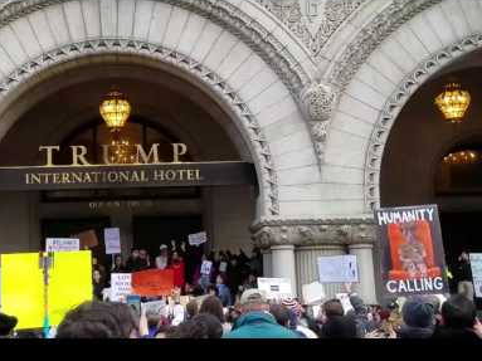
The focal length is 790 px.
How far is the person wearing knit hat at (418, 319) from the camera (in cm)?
610.5
